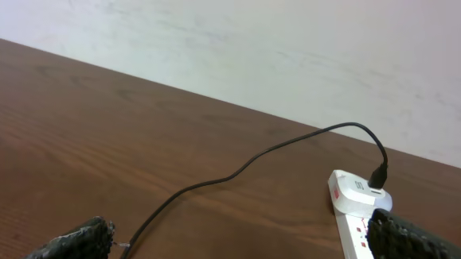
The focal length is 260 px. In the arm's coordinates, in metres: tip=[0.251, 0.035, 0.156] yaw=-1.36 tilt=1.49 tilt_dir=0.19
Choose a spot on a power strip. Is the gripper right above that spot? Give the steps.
Power strip: at (351, 225)
Spot straight below the gripper: below the image
Gap right in the image: about 0.179 m
Gap up in the image: about 0.161 m
Image right, in the arm's axes = (cos(yaw), sin(yaw)) = (cos(-1.36), sin(-1.36)) = (0.209, -0.978)
Image up, in the arm's axes = (-sin(yaw), cos(yaw)) = (0.978, 0.209)
Move = gap right * image right + gap up * image up = 0.179 * (0.209, -0.978) + 0.161 * (0.978, 0.209) = (0.195, -0.141) m
New position = tip + move = (0.251, 0.035) + (0.195, -0.141) = (0.446, -0.106) m
Distance to move = sqrt(0.195^2 + (-0.141)^2) = 0.241 m
Lined up (within 0.02 m)? 0.241 >= 0.02, so no
